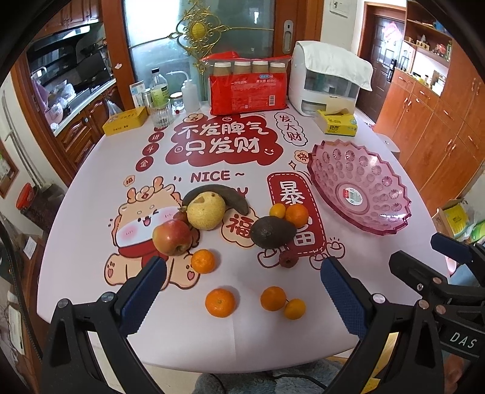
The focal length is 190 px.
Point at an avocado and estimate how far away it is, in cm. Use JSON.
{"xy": [270, 232], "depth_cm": 29.6}
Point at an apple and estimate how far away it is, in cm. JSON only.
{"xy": [172, 237], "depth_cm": 27.6}
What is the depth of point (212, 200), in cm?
31.6
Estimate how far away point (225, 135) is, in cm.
53.1
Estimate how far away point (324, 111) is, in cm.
55.1
